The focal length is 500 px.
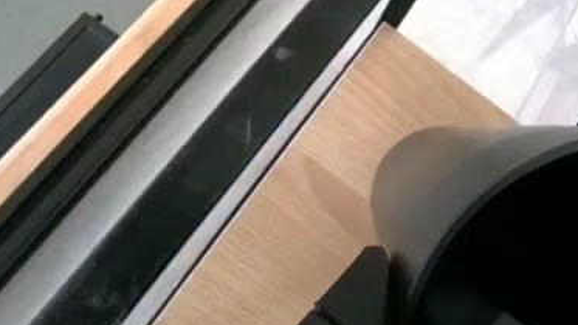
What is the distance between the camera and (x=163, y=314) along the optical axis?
240 mm

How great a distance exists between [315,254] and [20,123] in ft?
1.578

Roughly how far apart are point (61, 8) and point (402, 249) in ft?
3.522

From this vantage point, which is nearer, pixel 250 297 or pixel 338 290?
pixel 338 290

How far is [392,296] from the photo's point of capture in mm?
87

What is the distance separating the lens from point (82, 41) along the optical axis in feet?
2.085

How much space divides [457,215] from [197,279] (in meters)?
0.190

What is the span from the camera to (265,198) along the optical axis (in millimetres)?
264

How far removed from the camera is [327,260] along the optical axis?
0.262 metres

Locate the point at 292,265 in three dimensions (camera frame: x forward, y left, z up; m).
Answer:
(0.258, -0.002, -0.053)

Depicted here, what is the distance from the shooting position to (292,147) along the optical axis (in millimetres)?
271

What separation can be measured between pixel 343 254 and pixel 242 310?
5.9 centimetres

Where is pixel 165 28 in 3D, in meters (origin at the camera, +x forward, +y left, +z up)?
(0.269, 0.063, 0.069)

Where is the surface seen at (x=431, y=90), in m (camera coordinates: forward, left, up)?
(0.285, -0.083, 0.042)

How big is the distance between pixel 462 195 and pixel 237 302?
0.606 ft

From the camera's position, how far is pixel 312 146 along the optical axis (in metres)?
0.273

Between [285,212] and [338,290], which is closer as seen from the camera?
[338,290]

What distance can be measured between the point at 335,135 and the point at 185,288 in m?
0.111

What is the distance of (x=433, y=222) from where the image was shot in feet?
0.287

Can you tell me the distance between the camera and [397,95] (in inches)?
11.17
